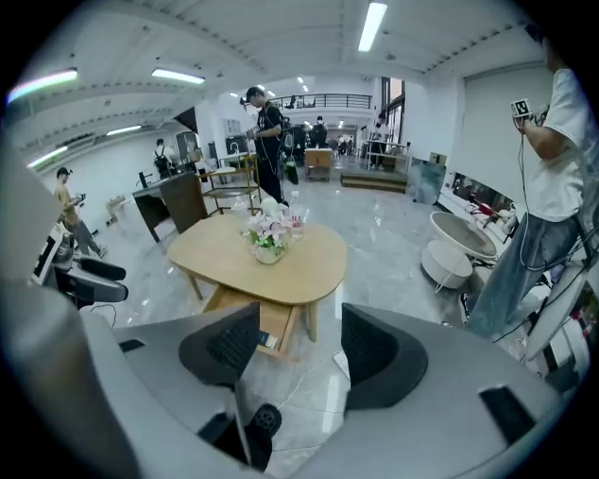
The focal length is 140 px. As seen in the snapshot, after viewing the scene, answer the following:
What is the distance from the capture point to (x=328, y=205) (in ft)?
6.794

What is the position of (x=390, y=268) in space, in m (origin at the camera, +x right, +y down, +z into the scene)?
(0.753, 0.246, 1.048)

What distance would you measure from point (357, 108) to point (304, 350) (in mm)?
5664

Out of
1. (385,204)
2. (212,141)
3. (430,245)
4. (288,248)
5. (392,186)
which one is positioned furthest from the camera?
(212,141)

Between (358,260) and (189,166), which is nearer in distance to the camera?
(358,260)

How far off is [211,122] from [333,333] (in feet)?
16.045

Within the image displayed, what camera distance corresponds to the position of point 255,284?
0.477m

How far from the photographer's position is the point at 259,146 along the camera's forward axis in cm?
136.9

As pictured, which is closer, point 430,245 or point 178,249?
point 178,249

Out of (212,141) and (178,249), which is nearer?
(178,249)

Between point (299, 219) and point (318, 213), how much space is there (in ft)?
4.219

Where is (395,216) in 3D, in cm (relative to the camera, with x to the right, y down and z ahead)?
(133.7, -31.0, 174.6)

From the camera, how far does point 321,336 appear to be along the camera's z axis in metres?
0.699

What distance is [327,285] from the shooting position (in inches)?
18.29

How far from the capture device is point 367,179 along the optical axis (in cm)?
282.8

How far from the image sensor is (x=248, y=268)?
1.770 ft

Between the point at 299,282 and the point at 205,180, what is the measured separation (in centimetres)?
430.7

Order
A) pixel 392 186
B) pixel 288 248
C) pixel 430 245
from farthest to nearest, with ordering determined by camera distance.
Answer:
pixel 392 186
pixel 430 245
pixel 288 248

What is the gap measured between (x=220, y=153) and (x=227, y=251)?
404.4 cm

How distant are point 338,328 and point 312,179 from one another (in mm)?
3212

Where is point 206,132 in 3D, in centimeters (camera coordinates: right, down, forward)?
(-272.3, -309.9, 308.9)

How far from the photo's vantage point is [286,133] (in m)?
1.320

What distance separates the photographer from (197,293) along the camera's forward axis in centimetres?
84.5
